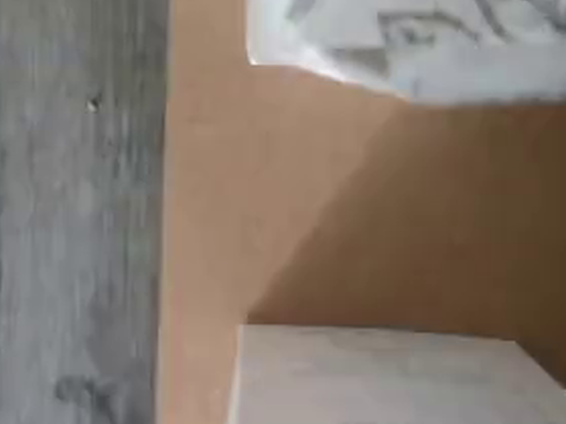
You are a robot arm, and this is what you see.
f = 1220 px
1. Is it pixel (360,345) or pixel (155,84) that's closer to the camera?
pixel (360,345)
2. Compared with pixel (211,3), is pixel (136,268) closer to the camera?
nope
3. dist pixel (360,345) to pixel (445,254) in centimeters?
approximately 3.5 centimetres
